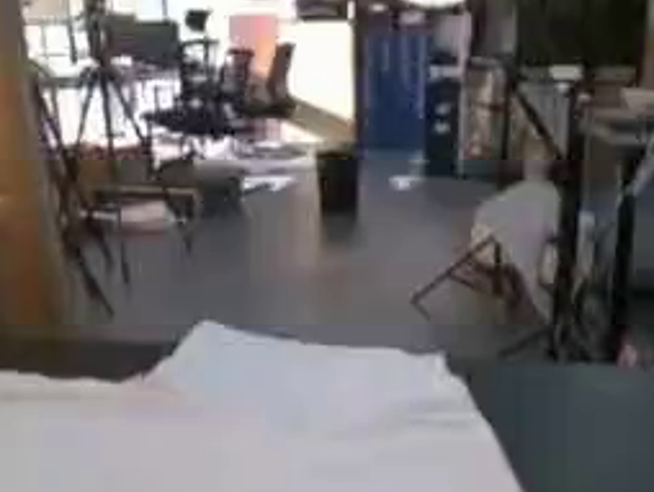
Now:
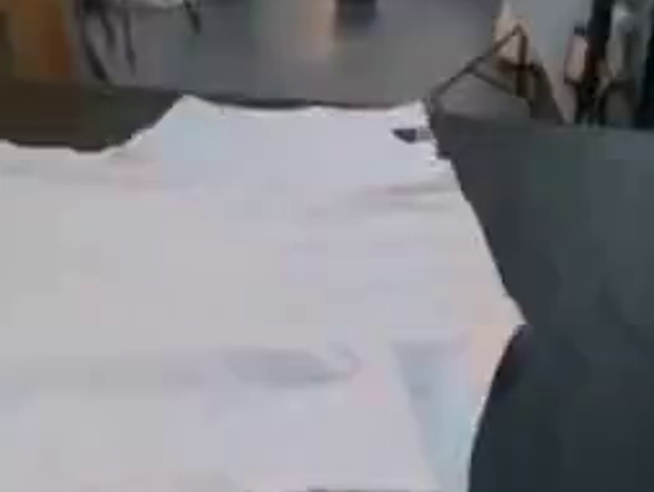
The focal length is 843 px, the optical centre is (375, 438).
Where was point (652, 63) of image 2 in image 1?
[621, 265]
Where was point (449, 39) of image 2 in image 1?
[427, 247]
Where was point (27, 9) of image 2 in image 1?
[13, 248]
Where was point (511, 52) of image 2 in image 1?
[486, 258]
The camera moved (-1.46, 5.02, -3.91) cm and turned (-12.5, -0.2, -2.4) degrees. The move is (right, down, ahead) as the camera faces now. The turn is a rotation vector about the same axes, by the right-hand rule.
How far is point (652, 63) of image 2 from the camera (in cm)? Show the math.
In image 1: (621, 265)
Lens distortion: small
Without the rotation = (621, 265) rotated by (12.5, 0.2, 2.4) degrees = (654, 72)
Disparity in y = 72 - 63 = 9 px, too small to triangulate
Estimated depth: about 211.5 cm
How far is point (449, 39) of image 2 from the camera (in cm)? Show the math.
In image 1: (427, 247)
Lens distortion: small
Without the rotation = (427, 247) rotated by (12.5, 0.2, 2.4) degrees = (447, 43)
Disparity in y = 43 - 39 = 4 px, too small to triangulate
Estimated depth: about 422.7 cm
